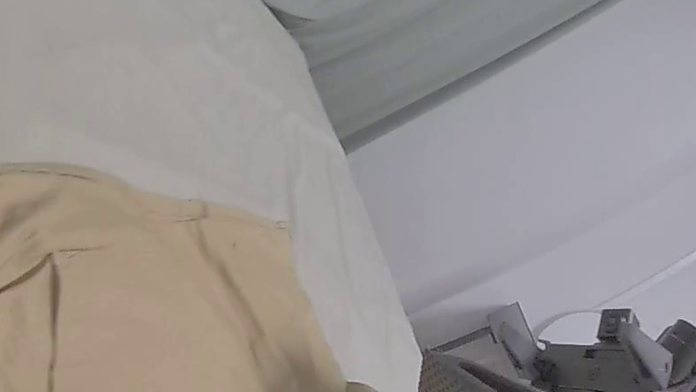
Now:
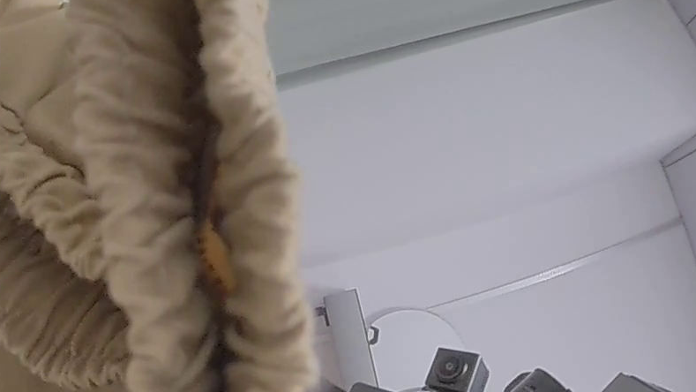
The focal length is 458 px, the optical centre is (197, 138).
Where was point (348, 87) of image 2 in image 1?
[470, 105]
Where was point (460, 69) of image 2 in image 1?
[573, 59]
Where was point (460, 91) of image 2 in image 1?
[579, 81]
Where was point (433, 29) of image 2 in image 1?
[538, 28]
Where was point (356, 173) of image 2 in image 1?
[497, 186]
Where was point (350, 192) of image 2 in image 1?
[494, 206]
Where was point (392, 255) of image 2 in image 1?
[548, 260]
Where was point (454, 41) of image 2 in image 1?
[561, 34]
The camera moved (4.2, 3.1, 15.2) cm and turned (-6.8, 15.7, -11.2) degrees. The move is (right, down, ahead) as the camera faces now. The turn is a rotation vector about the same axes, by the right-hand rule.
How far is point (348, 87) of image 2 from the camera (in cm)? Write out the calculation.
Match in image 1: (470, 105)
Lens distortion: too large to triangulate
Estimated depth ~ 212.3 cm
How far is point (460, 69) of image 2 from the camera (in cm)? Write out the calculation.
Match in image 1: (573, 59)
Lens distortion: too large to triangulate
Estimated depth ~ 201.0 cm
